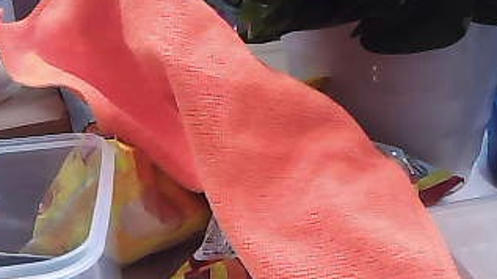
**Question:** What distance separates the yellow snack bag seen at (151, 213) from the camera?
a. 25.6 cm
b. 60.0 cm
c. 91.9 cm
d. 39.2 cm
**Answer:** d. 39.2 cm

